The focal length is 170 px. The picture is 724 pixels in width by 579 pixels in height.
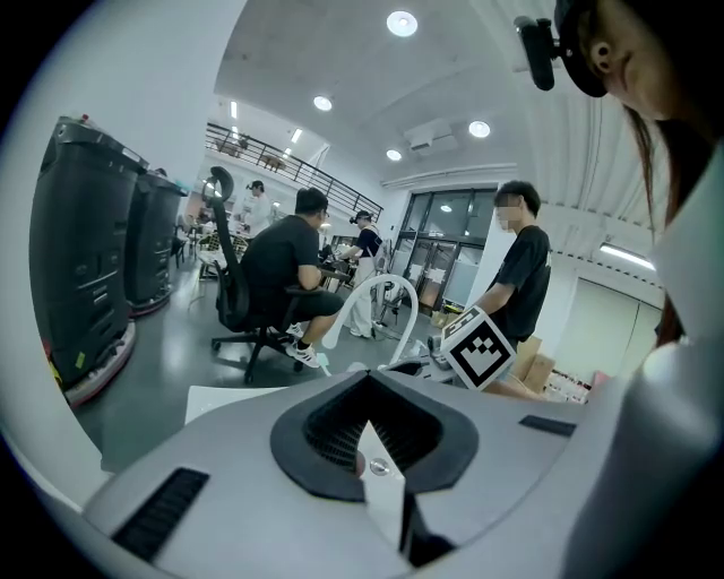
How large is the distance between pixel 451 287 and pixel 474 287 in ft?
2.480

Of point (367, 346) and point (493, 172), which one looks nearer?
point (367, 346)

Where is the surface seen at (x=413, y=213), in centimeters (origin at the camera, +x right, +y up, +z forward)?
(192.8, 290.7, 627.3)

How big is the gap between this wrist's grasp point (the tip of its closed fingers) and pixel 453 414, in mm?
64

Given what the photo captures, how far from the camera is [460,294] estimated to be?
444.7cm

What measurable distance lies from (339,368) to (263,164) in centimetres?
644.7

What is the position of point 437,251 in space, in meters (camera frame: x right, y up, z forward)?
(2.369, 1.157, 5.258)

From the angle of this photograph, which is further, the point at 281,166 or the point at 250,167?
the point at 281,166

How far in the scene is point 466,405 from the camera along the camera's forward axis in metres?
0.054

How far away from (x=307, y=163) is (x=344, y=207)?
208.2 centimetres

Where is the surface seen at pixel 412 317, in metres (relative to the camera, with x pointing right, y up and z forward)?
(0.123, -0.077, 0.427)

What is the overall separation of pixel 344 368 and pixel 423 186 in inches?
257.13

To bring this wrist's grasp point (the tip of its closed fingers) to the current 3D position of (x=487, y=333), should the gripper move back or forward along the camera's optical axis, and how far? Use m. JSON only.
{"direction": "forward", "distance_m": 0.044}

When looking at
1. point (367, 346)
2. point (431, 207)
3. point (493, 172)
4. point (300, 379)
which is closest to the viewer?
point (300, 379)

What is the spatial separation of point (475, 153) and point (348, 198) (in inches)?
183.28

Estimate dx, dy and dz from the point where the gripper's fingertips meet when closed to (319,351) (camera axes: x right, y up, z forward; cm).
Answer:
(-41.8, -53.7, 138.4)

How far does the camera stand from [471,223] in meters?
4.603

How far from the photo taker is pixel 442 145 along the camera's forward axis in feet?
13.300

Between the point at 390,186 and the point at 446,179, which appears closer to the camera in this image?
the point at 446,179

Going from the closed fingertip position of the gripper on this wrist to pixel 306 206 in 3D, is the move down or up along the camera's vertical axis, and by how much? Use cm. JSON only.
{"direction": "up", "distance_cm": 53.5}

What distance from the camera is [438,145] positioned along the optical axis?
4.119 meters

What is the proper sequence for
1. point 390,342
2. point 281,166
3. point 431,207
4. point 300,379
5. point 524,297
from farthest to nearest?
point 431,207 > point 281,166 > point 390,342 > point 300,379 > point 524,297

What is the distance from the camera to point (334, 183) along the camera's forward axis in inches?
225.69

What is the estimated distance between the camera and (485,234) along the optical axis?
4.222m

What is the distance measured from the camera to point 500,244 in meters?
3.628

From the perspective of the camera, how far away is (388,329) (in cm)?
275.5

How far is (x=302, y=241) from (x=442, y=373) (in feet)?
2.804
